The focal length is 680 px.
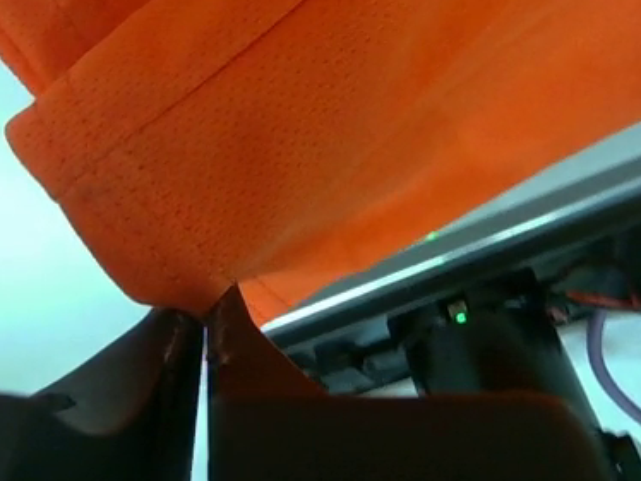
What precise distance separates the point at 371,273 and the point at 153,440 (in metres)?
0.21

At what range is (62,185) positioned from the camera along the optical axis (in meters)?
0.10

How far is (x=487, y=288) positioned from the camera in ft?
0.91

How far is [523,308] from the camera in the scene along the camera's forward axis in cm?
27.9

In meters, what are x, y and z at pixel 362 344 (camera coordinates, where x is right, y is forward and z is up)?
(0.019, 0.323, -0.048)

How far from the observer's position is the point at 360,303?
0.29m

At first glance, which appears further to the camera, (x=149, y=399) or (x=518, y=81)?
(x=518, y=81)

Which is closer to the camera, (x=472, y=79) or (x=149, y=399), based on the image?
(x=149, y=399)

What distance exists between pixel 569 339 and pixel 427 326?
0.12 meters

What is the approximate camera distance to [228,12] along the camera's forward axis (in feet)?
0.35

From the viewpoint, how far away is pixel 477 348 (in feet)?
0.88

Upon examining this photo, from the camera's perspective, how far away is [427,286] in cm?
28.4

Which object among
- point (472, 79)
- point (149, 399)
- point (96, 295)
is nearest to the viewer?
point (149, 399)

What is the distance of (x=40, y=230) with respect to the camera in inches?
8.12

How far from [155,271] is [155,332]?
0.02 m

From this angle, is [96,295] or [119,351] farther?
[96,295]

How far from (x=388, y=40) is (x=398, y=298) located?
0.18 meters

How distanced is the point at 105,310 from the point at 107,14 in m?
0.16

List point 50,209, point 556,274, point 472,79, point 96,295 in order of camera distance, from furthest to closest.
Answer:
1. point 556,274
2. point 96,295
3. point 50,209
4. point 472,79

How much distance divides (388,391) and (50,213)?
0.22m

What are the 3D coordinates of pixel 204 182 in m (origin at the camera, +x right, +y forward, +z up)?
(-0.019, 0.111, 0.010)

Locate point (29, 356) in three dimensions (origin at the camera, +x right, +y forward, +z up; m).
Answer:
(-0.123, 0.277, -0.050)

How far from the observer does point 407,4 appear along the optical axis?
0.378 ft
